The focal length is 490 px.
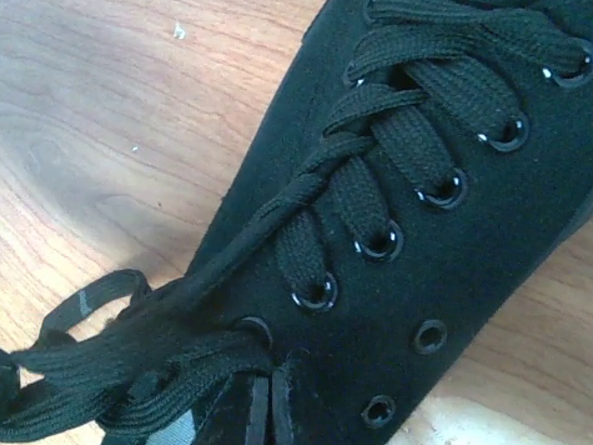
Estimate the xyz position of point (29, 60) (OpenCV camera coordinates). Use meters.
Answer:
(-0.131, -0.080, 0.229)

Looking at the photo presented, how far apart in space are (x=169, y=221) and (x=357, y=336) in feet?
0.35

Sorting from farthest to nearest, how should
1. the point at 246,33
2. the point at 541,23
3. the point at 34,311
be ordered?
the point at 34,311 > the point at 246,33 > the point at 541,23

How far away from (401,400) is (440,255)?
1.30 inches

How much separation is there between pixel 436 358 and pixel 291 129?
6.7 cm

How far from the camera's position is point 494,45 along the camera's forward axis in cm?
9.6

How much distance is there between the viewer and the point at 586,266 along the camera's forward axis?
13.0 centimetres

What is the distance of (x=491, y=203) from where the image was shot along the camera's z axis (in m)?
0.10

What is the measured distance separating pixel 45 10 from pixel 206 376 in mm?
217

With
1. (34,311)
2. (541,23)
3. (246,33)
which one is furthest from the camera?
(34,311)

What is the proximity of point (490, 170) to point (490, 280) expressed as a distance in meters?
0.02

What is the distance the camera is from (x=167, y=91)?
192mm

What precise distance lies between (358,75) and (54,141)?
0.16 meters

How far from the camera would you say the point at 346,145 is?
102 mm

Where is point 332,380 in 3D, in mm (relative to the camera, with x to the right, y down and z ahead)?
(7, 33, 103)

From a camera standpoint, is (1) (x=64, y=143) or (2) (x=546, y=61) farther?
(1) (x=64, y=143)

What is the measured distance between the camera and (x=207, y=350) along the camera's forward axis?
0.10 metres

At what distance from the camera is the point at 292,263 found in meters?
0.10

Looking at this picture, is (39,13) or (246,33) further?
(39,13)

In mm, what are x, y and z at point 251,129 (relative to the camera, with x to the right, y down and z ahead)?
(-16, -33, 175)

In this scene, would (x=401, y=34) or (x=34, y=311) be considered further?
(x=34, y=311)

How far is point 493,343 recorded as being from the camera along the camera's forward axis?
137 millimetres

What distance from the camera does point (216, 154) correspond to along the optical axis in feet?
0.59
